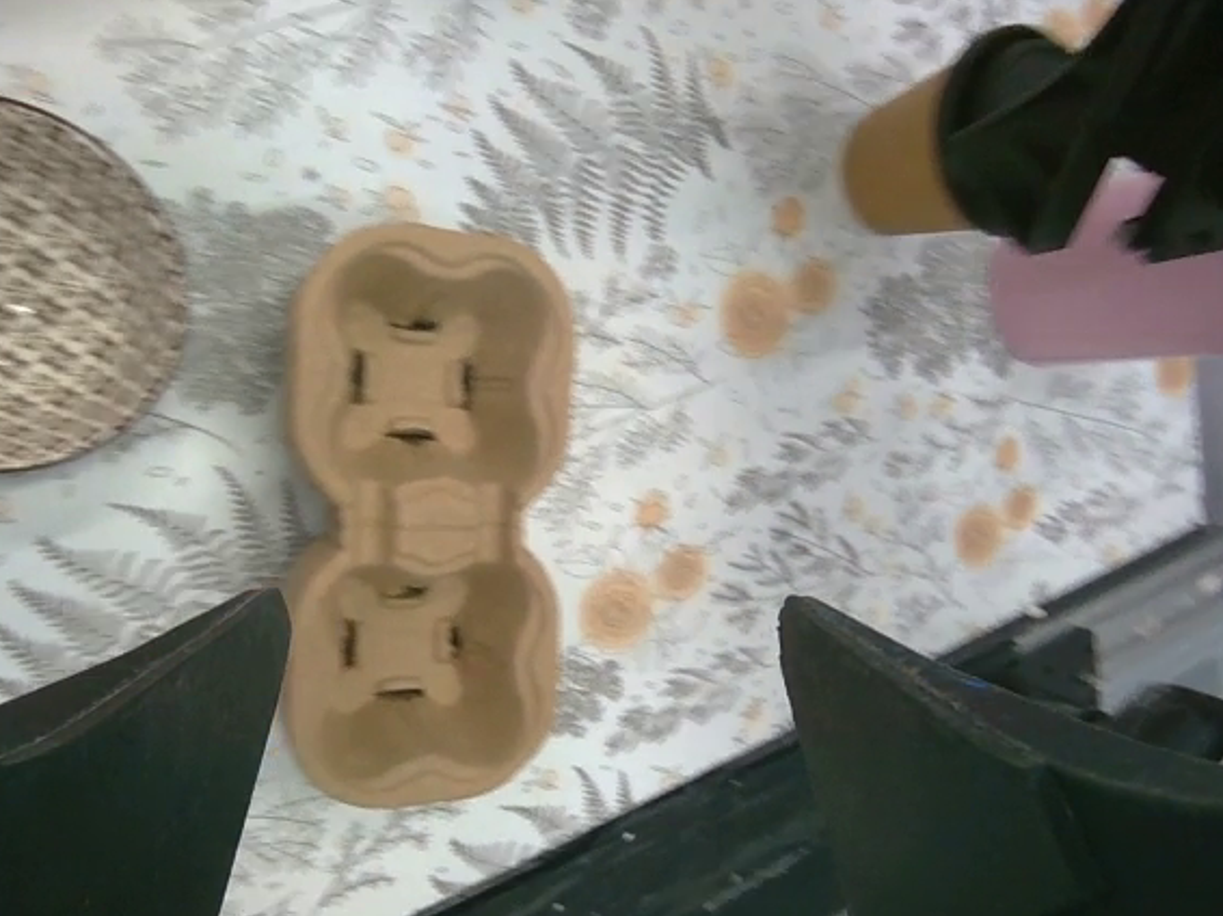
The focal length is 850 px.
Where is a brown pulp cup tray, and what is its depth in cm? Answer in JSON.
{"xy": [433, 333], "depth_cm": 34.3}
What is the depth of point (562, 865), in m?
0.444
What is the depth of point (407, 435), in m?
0.346
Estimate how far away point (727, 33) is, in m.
0.423
